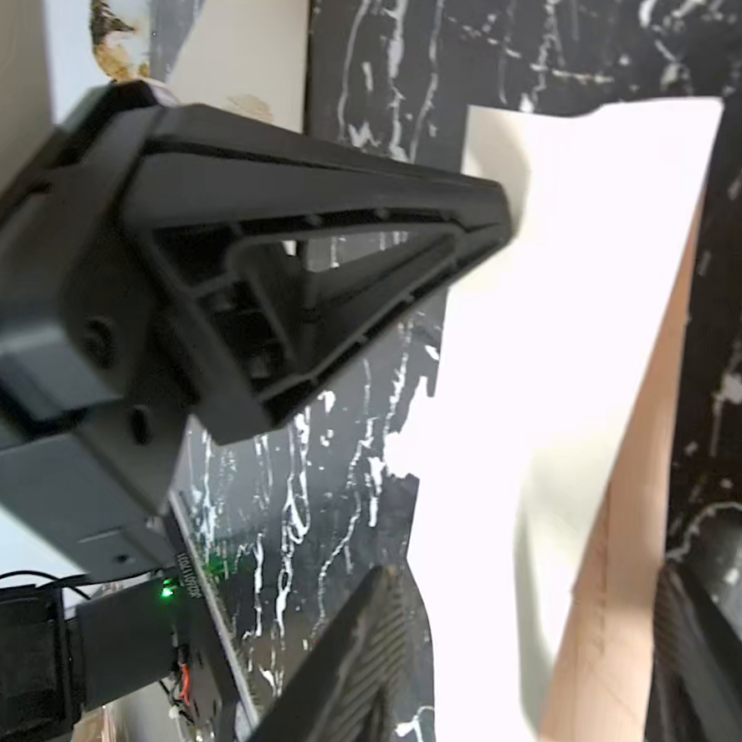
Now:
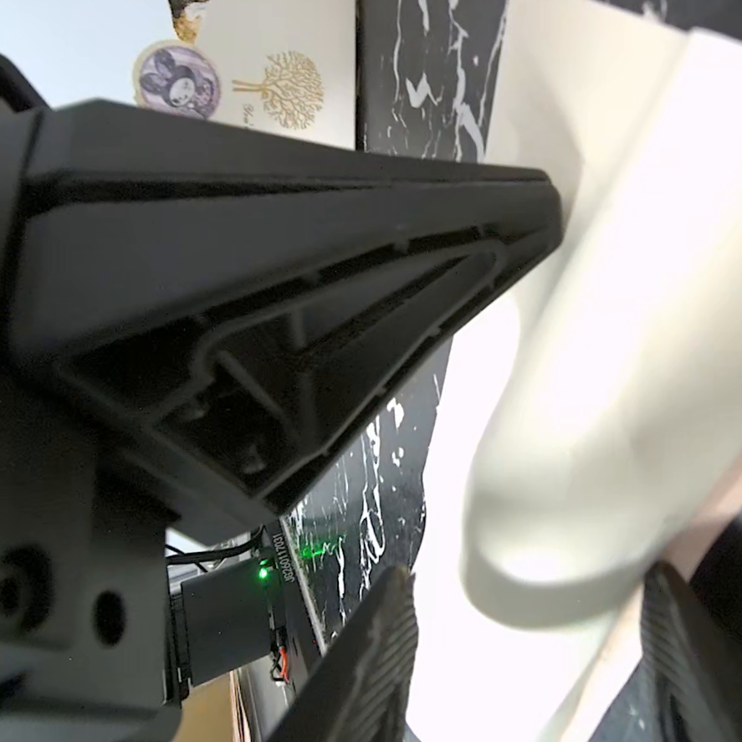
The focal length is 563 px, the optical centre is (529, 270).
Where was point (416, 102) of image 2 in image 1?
[357, 143]
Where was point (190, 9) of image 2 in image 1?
[111, 37]
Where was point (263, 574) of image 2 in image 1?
[165, 593]
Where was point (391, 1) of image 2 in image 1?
[339, 64]
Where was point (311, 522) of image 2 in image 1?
[222, 540]
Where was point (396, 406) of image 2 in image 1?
[326, 394]
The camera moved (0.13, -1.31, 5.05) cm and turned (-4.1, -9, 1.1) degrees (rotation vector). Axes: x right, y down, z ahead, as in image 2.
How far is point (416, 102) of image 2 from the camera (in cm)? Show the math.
Match in image 1: (357, 143)
Lens distortion: small, but non-square pixels can throw off triangulation
Depth by eye ≈ 16.9 cm
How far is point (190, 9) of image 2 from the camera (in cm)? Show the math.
Match in image 1: (111, 37)
Lens distortion: small, but non-square pixels can throw off triangulation
Depth by eye ≈ 51.7 cm
